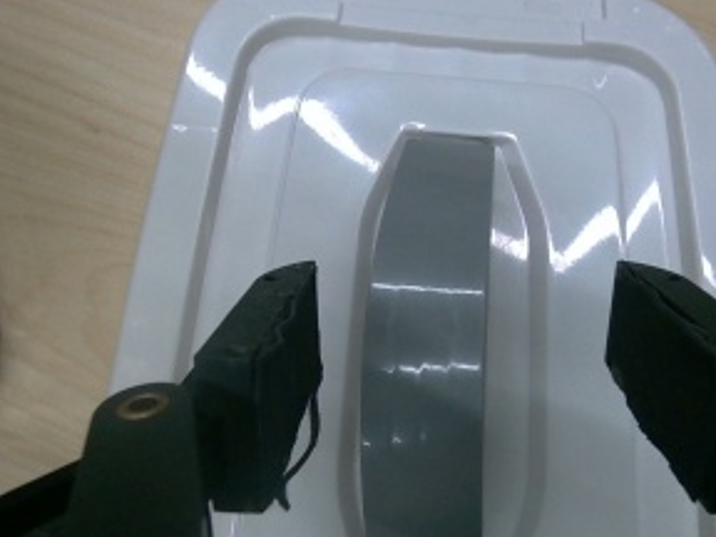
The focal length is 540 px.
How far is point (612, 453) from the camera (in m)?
0.147
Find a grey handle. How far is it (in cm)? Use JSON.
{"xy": [431, 302], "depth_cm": 11.0}
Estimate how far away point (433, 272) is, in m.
0.113
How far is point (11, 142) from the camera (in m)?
0.165
